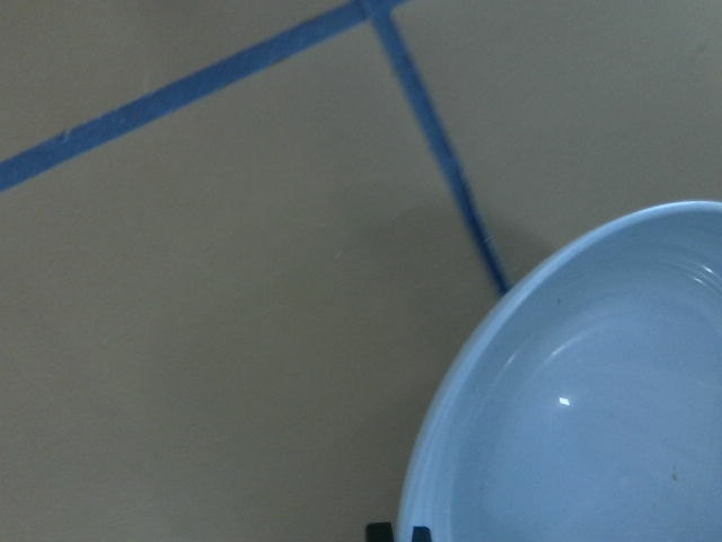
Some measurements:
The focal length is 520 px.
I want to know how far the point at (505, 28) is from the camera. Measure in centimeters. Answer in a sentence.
The point at (505, 28) has a depth from the camera of 23 cm.
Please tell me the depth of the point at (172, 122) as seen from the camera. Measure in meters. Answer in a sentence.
The distance from the camera to the point at (172, 122) is 0.21 m.
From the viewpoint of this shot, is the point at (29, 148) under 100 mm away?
no
